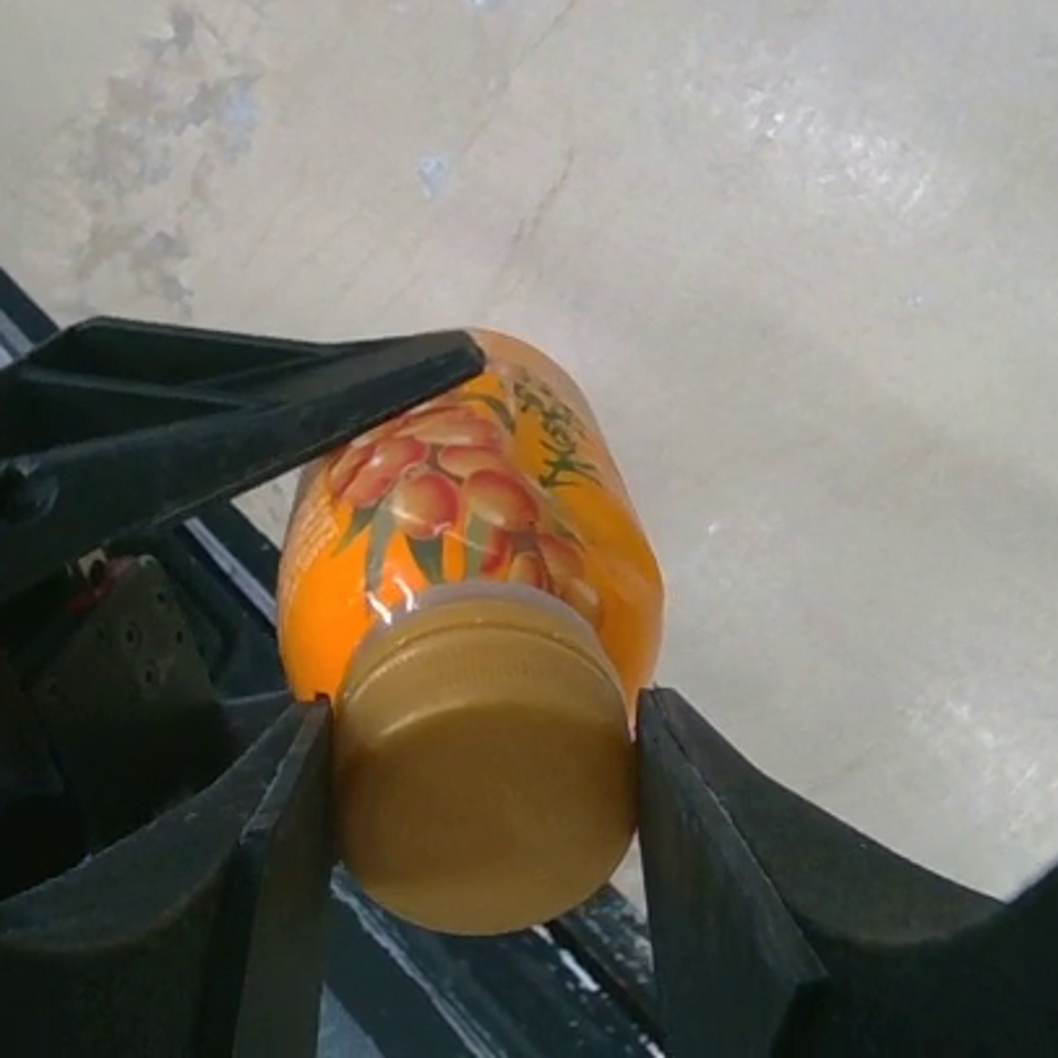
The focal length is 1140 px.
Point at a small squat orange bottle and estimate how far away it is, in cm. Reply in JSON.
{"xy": [467, 564], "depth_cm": 15.7}
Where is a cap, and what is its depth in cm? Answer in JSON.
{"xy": [483, 733], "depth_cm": 12.5}
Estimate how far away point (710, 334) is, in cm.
38.4
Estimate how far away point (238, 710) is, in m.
0.246
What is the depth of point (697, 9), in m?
0.375
